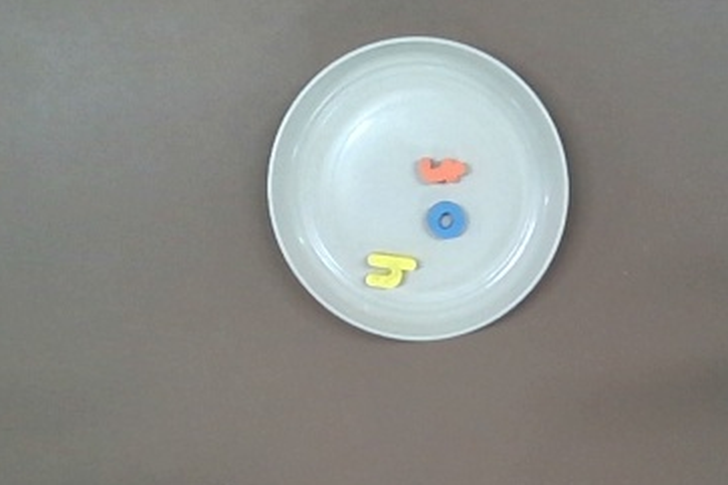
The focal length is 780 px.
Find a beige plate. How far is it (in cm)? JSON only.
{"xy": [334, 155], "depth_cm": 52.5}
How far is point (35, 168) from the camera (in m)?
0.537
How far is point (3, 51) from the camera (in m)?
0.516
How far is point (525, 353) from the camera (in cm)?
56.6
